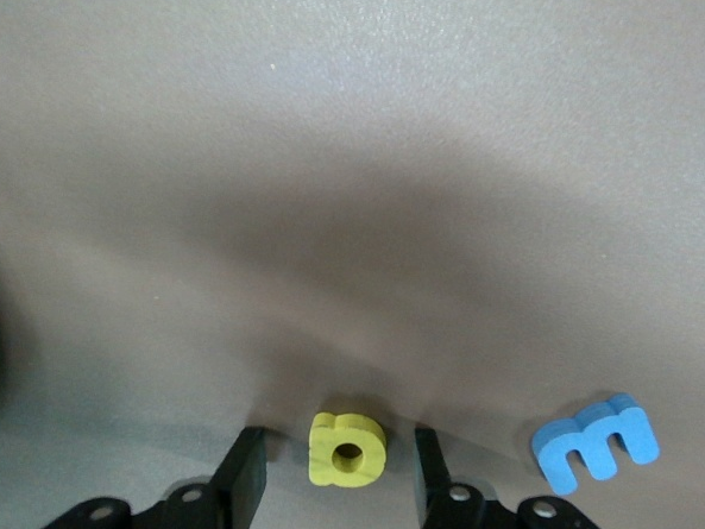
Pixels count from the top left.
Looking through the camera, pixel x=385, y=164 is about 123 mm away.
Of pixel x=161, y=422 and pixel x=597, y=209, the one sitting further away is pixel x=161, y=422.
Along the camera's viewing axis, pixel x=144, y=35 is 115 mm out.
